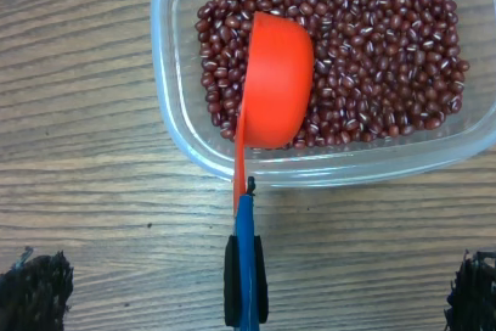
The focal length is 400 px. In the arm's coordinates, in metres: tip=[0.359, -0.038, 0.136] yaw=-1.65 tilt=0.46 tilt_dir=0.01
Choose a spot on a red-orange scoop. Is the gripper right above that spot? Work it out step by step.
Red-orange scoop: pixel (281, 62)
Spot straight below the gripper: (269, 247)
Offset right in the picture ≈ 0.003 m
Offset up in the picture ≈ 0.065 m
Picture right, in the arm's axes = (cos(yaw), sin(yaw)) = (cos(-1.65), sin(-1.65)) = (-0.079, -0.997)
Picture up, in the arm's axes = (-sin(yaw), cos(yaw)) = (0.997, -0.079)
Move = offset right · picture right + offset up · picture up = 0.003 · (-0.079, -0.997) + 0.065 · (0.997, -0.079) = (0.065, -0.008) m
Target = tip + move = (0.359, -0.038) + (0.065, -0.008) = (0.424, -0.046) m
Length of the move = √(0.065² + (-0.008)²) = 0.065 m
Lined up (within 0.02 m)? 0.065 ≥ 0.02, so no
